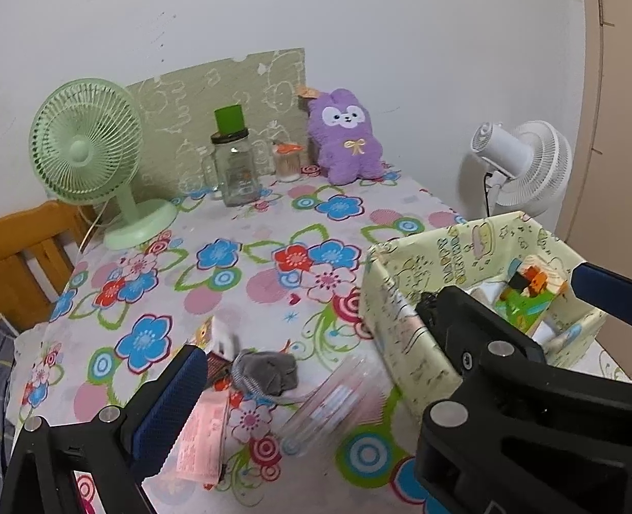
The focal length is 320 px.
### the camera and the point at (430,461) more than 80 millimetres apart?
nope

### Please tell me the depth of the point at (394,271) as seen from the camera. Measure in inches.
11.1 inches

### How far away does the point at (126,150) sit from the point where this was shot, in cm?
41.9 centimetres

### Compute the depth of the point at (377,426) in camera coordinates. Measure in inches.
9.2 inches

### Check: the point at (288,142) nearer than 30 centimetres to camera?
nope

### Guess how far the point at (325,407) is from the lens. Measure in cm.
23.3 centimetres

